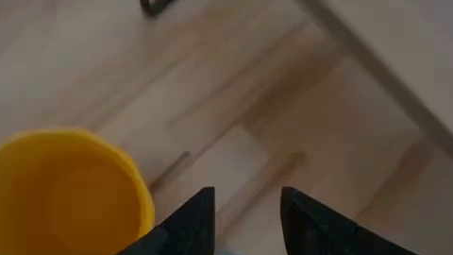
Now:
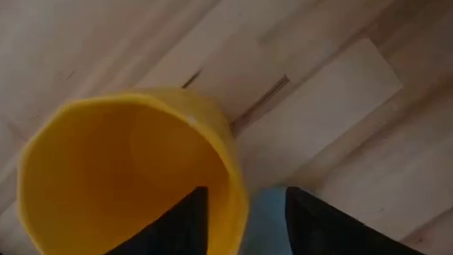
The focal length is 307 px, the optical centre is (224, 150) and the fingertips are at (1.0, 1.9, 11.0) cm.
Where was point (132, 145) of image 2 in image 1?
[53, 208]
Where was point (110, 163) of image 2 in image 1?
[32, 216]
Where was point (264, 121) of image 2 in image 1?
[171, 187]
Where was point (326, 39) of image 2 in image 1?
[215, 123]
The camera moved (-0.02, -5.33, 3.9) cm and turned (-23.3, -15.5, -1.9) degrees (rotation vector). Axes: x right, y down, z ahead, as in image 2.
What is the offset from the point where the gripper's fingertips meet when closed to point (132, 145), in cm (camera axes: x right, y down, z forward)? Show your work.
Same point in image 1: (53, 208)
Lens distortion: small
With the camera's turn undone = (53, 208) rotated by (23.3, 15.5, 1.9) degrees = (150, 77)
Shift in y = 77 - 145 = -68 px
Pixels from centre = 77 - 150 = -73 px
Depth = (focal length * move down - pixels from centre * move ahead) / shift = (307 * (-5.33) - (-73) * 3.9) / (-68) = (-1636.31 - (-284.7)) / (-68) = -1351.61 / (-68) = 19.9 cm
Right of the camera = (x - centre x) * depth / focal length = (132 - 224) * 19.9 / 307 = -6.0 cm
Down from the camera = (y - centre y) * depth / focal length = (145 - 150) * 19.9 / 307 = -0.3 cm
From the fingertips = (right, down, depth) - fingertips = (-6.0, -0.3, 19.9) - (1.0, 1.9, 11.0) = (-7.0, -2.2, 8.9) cm
Would the fingertips close on that exact spot? no
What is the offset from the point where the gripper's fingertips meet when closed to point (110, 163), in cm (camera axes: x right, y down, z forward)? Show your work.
Same point in image 1: (32, 216)
Lens distortion: small
With the camera's turn undone = (32, 216) rotated by (23.3, 15.5, 1.9) degrees = (134, 84)
Shift in y = 84 - 163 = -79 px
Pixels from centre = 84 - 150 = -66 px
Depth = (focal length * move down - pixels from centre * move ahead) / shift = (307 * (-5.33) - (-66) * 3.9) / (-79) = (-1636.31 - (-257.4)) / (-79) = -1378.91 / (-79) = 17.5 cm
Right of the camera = (x - centre x) * depth / focal length = (110 - 224) * 17.5 / 307 = -6.5 cm
Down from the camera = (y - centre y) * depth / focal length = (163 - 150) * 17.5 / 307 = 0.7 cm
From the fingertips = (right, down, depth) - fingertips = (-6.5, 0.7, 17.5) - (1.0, 1.9, 11.0) = (-7.5, -1.2, 6.5) cm
Would the fingertips close on that exact spot? no
